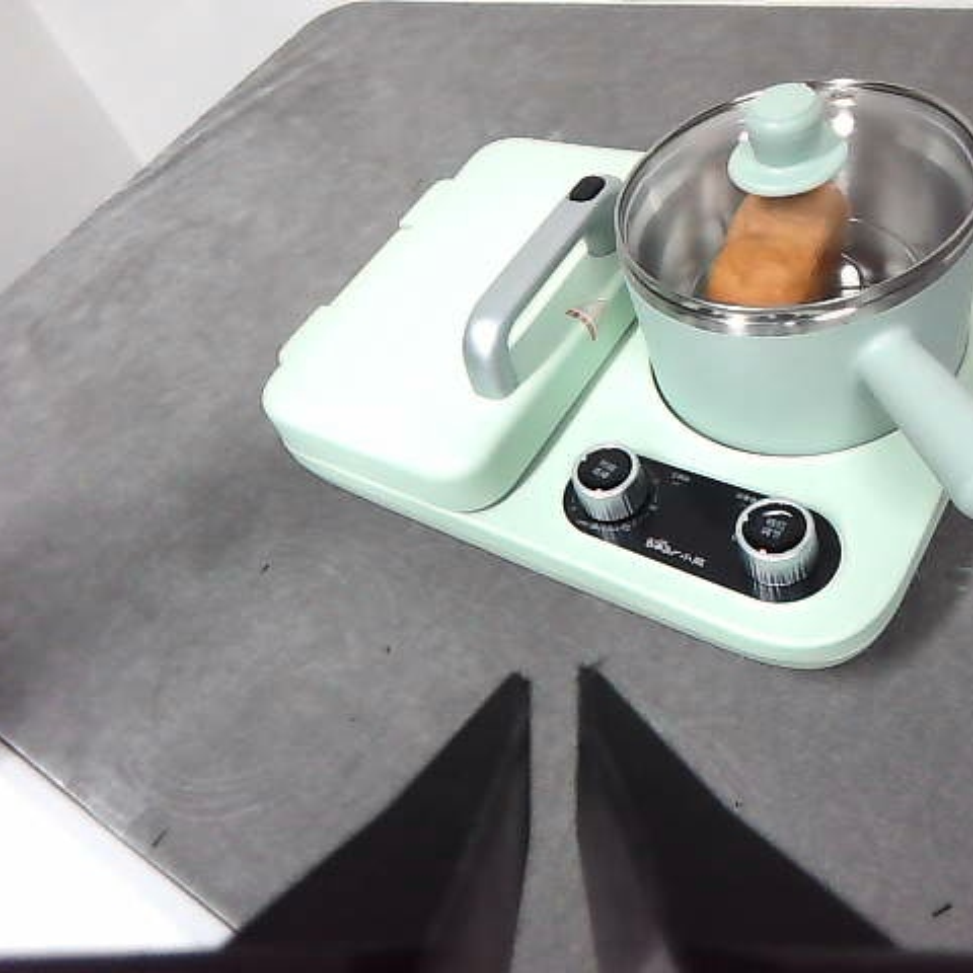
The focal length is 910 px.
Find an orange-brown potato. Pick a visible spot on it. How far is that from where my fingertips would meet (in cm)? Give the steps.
Where the fingertips would meet: pixel (556, 703), depth ≈ 12.3 cm
Orange-brown potato: pixel (779, 258), depth ≈ 39.1 cm
Ahead = object depth - fingertip depth = 39.1 - 12.3 = 26.8 cm
Right of the fingertips ≈ 9.7 cm
Down from the fingertips ≈ -12.6 cm
Straight-line distance = √(ahead² + right² + down²) = √(26.8² + 9.7² + (-12.6)²) = 31.2 cm
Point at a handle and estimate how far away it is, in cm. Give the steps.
Pixel: (584, 213)
Edge pixels: (471, 380), (614, 179)
Apparent size = √((614 - 471)² + (380 - 179)²) = 247 px
True size ≈ 13.1 cm
Depth = focal length × true size / apparent size = 910 × 13.1 / 247 = 48.3 cm
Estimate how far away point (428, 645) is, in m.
0.483
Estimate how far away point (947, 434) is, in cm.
33.1
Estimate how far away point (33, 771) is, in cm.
50.6
